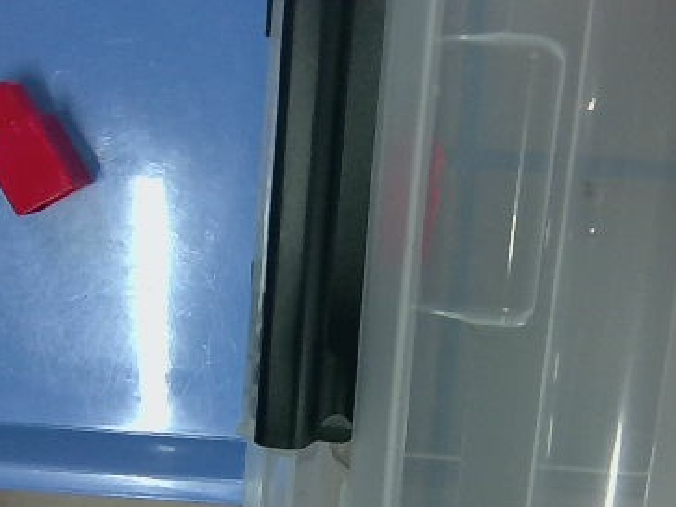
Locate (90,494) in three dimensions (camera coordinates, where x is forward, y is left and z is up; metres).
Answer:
(0.416, 0.122, -0.118)

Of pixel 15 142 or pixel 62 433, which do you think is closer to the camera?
pixel 15 142

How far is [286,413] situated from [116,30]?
234 mm

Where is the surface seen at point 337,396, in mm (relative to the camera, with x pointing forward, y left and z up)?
(262, 0, -44)

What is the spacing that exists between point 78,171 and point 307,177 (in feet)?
0.642

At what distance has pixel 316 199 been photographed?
0.246 meters

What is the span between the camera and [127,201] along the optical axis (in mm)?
420

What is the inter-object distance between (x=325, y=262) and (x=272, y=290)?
0.058 feet

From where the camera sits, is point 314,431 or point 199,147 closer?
point 314,431

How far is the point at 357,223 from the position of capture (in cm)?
25.4

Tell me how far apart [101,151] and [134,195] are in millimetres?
26

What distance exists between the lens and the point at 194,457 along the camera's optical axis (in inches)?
16.80

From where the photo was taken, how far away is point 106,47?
1.347ft

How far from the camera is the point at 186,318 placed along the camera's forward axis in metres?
0.428

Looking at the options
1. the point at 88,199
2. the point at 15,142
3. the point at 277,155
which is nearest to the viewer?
the point at 277,155

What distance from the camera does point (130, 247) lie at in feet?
1.388

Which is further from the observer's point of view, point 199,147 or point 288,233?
point 199,147

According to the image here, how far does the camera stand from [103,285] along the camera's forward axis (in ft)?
1.395

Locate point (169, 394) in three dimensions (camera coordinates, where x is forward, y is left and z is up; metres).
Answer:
(0.433, 0.085, -0.071)

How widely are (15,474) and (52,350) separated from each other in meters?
0.063

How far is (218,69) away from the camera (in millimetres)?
412

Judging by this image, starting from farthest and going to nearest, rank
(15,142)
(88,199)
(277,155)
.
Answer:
1. (88,199)
2. (15,142)
3. (277,155)

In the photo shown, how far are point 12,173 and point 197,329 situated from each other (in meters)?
0.113
